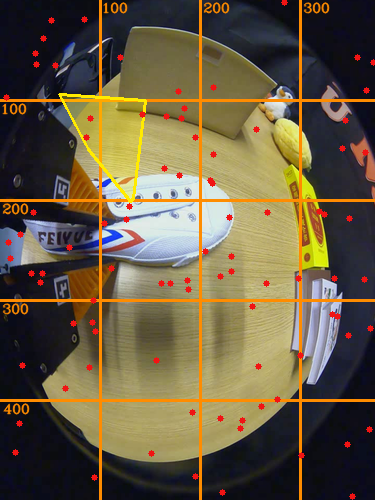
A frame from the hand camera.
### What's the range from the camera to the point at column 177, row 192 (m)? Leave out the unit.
0.154

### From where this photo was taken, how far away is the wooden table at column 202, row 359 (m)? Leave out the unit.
0.160

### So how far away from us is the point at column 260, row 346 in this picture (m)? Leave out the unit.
0.200

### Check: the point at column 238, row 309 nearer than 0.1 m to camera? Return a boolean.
False

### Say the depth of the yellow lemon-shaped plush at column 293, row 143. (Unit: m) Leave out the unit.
0.326

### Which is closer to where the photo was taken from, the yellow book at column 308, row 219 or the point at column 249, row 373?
point at column 249, row 373

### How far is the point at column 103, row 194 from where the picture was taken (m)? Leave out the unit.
0.127

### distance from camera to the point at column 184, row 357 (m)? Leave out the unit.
0.154

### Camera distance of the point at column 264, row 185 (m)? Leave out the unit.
0.298

